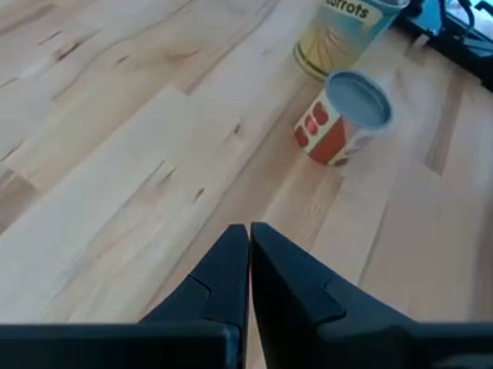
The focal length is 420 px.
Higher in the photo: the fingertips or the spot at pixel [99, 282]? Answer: The fingertips.
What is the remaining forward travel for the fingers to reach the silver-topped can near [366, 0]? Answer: 294 mm.
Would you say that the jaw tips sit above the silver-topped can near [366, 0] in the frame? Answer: No.
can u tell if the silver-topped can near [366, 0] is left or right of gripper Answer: Right.
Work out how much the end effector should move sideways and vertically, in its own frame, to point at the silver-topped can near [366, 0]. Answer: 126 mm right, 71 mm up.
